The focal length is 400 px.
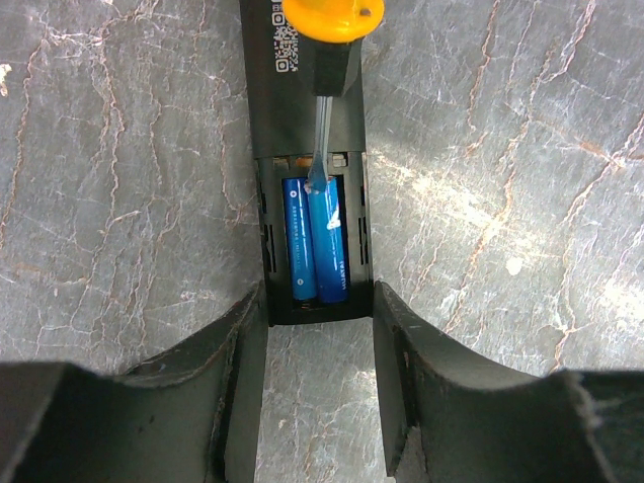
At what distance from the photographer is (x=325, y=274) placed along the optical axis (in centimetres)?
14.0

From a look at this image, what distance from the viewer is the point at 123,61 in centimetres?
14.2

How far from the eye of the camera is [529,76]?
147 millimetres

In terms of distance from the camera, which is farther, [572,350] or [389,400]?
[572,350]

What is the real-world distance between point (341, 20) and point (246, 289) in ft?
0.345

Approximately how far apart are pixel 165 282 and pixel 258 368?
55 mm

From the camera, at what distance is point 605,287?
0.156m

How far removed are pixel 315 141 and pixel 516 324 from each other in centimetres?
10.8

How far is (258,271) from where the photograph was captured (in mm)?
152

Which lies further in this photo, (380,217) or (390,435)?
(380,217)

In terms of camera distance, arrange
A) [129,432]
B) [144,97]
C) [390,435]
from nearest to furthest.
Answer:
[129,432], [390,435], [144,97]

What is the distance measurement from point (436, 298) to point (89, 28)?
16.1 cm

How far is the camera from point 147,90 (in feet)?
0.472

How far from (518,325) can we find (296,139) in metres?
0.113

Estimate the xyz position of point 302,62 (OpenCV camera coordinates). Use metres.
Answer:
(-0.004, -0.038, 0.084)

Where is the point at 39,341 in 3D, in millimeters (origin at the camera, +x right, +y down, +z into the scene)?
(-109, 39, 153)

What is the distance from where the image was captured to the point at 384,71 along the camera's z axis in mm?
145

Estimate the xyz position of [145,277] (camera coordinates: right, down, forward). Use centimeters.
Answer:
(-6.7, 1.4, 15.1)

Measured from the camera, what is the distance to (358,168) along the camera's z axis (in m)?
0.138

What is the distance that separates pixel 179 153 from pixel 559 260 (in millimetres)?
152

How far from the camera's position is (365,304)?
14.4cm

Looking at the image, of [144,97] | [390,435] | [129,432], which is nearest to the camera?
[129,432]

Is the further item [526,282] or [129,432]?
[526,282]
